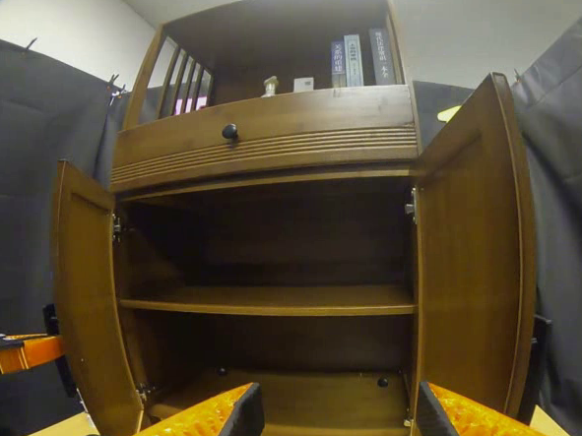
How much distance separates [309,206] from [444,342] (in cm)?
55.4

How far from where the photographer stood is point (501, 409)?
122 millimetres

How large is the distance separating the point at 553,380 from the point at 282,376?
86.5 centimetres

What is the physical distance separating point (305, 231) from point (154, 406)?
0.582 meters

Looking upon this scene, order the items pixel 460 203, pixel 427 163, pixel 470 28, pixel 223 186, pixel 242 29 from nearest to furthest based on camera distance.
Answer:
pixel 460 203
pixel 427 163
pixel 223 186
pixel 242 29
pixel 470 28

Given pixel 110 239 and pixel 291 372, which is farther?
pixel 291 372

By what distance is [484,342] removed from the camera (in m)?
0.172

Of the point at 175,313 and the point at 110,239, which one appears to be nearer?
the point at 110,239

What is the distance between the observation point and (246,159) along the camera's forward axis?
465 millimetres

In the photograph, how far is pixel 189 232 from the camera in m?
0.781

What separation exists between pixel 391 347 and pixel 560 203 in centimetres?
74.8

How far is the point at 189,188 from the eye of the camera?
497 mm

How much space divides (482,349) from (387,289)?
39.3 cm

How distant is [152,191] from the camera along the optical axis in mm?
512

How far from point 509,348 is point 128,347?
0.599m

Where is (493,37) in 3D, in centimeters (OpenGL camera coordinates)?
(101.7, 118.4, -119.9)

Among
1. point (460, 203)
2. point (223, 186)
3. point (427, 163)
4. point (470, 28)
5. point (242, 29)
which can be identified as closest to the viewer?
point (460, 203)

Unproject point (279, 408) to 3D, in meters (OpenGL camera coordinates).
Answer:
(-0.042, -0.449, -0.554)

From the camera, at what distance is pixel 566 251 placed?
685 mm

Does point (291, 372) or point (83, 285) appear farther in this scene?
point (291, 372)

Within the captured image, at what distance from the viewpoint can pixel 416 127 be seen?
1.363 feet

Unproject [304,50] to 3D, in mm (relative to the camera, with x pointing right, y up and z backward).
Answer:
(17, 547, -793)

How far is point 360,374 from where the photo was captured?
724mm
